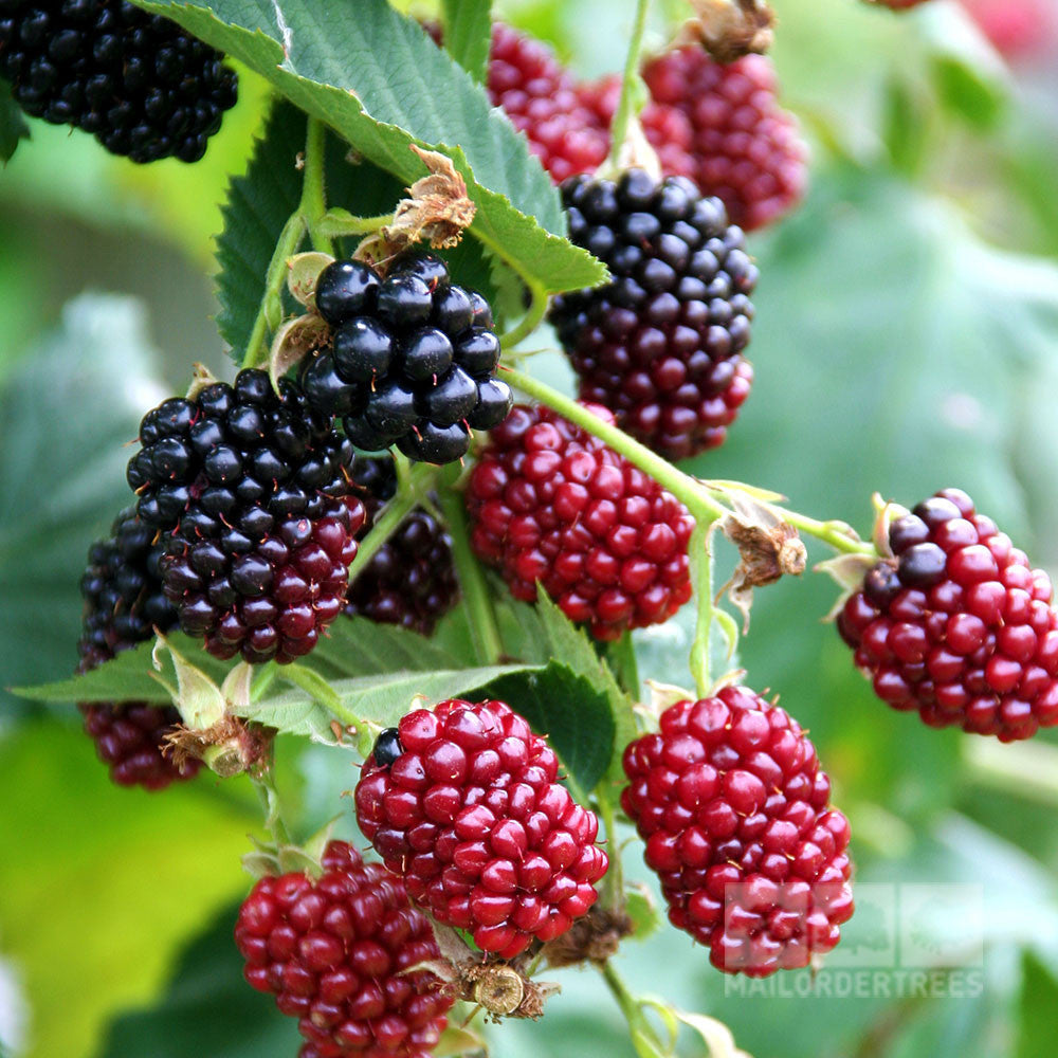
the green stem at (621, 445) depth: 0.166 m.
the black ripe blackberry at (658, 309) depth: 0.178 m.
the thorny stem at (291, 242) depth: 0.161 m.
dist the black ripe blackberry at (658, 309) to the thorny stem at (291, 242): 0.036 m.
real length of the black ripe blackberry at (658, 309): 0.027 m.
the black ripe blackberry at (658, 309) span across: 0.018 m.
